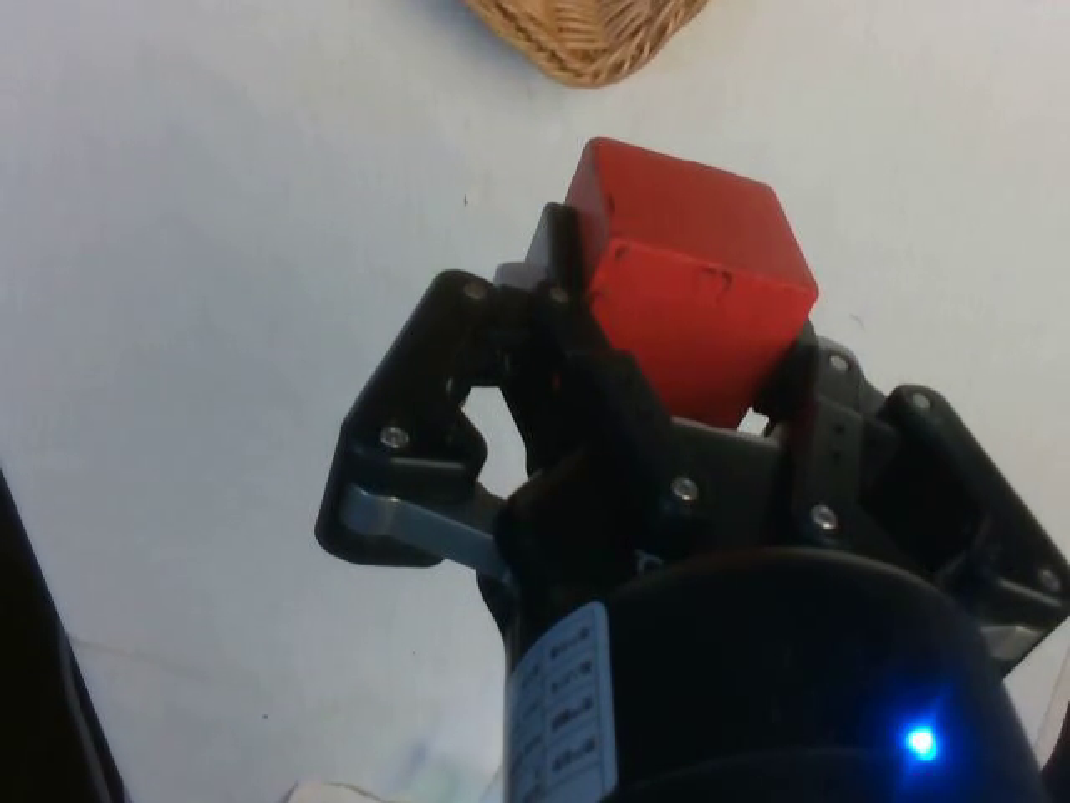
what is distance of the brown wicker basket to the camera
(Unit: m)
About 0.471 m.

